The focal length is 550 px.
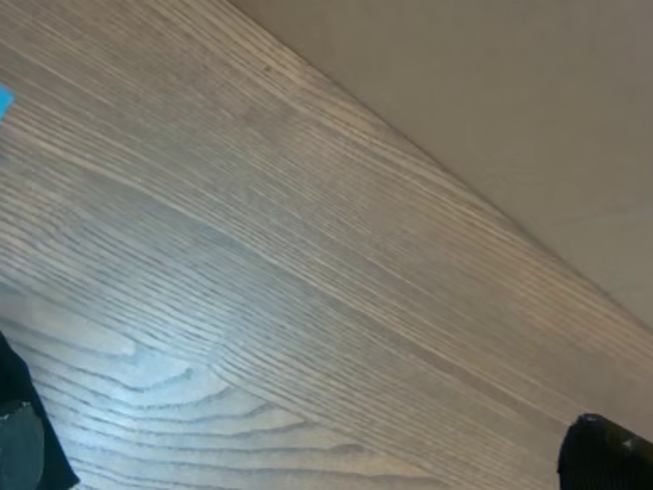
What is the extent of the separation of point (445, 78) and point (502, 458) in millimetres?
329

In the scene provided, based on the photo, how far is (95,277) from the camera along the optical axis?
0.325m

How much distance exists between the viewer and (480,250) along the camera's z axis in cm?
52.3

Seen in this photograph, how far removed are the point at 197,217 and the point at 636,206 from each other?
0.371m

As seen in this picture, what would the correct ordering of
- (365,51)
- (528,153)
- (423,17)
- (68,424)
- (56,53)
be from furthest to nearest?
1. (528,153)
2. (365,51)
3. (423,17)
4. (56,53)
5. (68,424)

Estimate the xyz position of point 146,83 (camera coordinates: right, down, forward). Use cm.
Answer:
(-12.1, -10.8, 36.3)

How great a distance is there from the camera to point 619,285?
606 millimetres

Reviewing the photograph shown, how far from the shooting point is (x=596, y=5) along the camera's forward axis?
12.95 inches

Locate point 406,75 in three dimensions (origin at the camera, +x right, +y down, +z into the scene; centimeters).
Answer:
(6.0, -13.0, 42.3)

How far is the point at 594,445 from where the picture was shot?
0.088 m

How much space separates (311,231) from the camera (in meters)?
0.418

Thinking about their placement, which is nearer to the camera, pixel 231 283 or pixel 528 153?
pixel 231 283

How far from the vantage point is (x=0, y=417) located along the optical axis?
8.3 centimetres

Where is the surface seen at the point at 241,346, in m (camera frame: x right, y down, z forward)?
(-0.058, 0.068, 0.370)

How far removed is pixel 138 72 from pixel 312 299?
0.200m

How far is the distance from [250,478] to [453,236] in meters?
0.273

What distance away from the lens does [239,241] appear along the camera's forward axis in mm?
383

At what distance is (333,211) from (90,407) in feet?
0.726

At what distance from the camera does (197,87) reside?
38.4cm

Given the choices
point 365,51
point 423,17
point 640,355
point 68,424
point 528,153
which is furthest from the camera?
point 640,355

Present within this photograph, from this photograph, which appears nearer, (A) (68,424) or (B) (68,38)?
(A) (68,424)

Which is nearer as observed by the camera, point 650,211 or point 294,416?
point 294,416

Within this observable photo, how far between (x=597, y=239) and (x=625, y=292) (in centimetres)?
11.2
